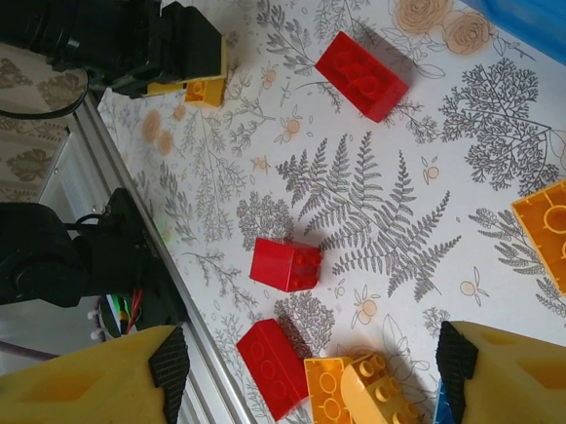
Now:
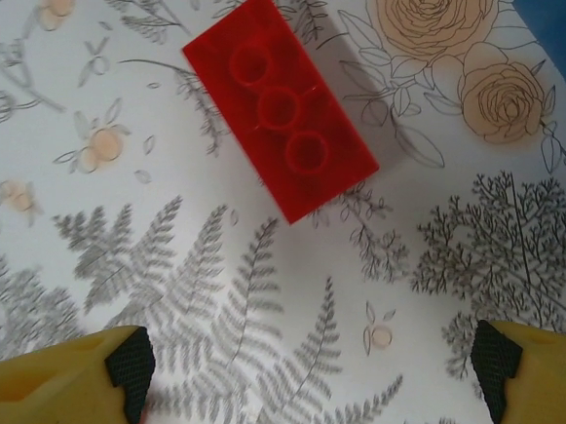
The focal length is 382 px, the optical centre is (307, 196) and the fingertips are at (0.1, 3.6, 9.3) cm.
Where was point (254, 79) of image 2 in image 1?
[343, 65]
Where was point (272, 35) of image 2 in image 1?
[347, 46]
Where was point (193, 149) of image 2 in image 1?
[329, 114]
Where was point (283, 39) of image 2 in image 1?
[351, 46]
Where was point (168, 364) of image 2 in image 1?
[330, 221]
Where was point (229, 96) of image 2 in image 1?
[335, 77]
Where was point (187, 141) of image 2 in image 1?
[326, 111]
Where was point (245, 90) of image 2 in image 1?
[341, 72]
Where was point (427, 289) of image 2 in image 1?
[451, 138]
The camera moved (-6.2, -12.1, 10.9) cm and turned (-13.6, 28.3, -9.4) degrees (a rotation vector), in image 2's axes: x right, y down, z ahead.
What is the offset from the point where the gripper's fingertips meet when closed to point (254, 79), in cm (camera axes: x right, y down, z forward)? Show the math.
Same point in image 1: (343, 65)
Lens distortion: small
Corrected for the turn = (343, 65) rotated by (13.6, -28.3, 9.4) degrees = (173, -71)
Parallax in y = -71 - 79 = -150 px
Pixels from centre = -71 - 196 = -267 px
Depth = (focal length × move down - pixels from centre × move ahead) / parallax = (382 × (-12.1) - (-267) × 10.9) / (-150) = (-4622.2 - (-2910.3)) / (-150) = -1711.9 / (-150) = 11.4 cm
Right of the camera = (x - centre x) × depth / focal length = (254 - 307) × 11.4 / 382 = -1.6 cm
Down from the camera = (y - centre y) × depth / focal length = (79 - 196) × 11.4 / 382 = -3.5 cm
From the fingertips = (right, down, depth) - fingertips = (-1.6, -3.5, 11.4) - (0.1, 3.6, 9.3) = (-1.7, -7.1, 2.1) cm
Between the fingers? no
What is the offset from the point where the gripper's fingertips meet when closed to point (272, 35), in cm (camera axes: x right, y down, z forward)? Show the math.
Same point in image 1: (347, 46)
Lens distortion: small
Corrected for the turn = (347, 46) rotated by (13.6, -28.3, 9.4) degrees = (181, -93)
Parallax in y = -93 - 35 = -128 px
Pixels from centre = -93 - 196 = -289 px
Depth = (focal length × move down - pixels from centre × move ahead) / parallax = (382 × (-12.1) - (-289) × 10.9) / (-128) = (-4622.2 - (-3150.1)) / (-128) = -1472.1 / (-128) = 11.5 cm
Right of the camera = (x - centre x) × depth / focal length = (272 - 307) × 11.5 / 382 = -1.1 cm
Down from the camera = (y - centre y) × depth / focal length = (35 - 196) × 11.5 / 382 = -4.8 cm
From the fingertips = (right, down, depth) - fingertips = (-1.1, -4.8, 11.5) - (0.1, 3.6, 9.3) = (-1.2, -8.4, 2.2) cm
Between the fingers? no
